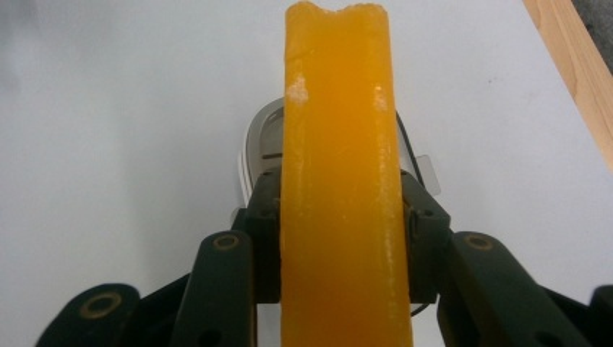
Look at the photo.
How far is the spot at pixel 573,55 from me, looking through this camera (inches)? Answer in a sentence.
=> In camera coordinates, the spot at pixel 573,55 has a depth of 10.0 inches.
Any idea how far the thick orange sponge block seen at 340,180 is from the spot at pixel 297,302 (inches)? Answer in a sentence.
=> The distance of the thick orange sponge block seen at 340,180 from the spot at pixel 297,302 is about 1.2 inches.
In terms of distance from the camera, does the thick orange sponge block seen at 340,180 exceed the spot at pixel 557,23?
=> no
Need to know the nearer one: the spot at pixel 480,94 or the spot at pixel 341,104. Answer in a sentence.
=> Of the spot at pixel 480,94 and the spot at pixel 341,104, the one in front from the camera's view is the spot at pixel 341,104.
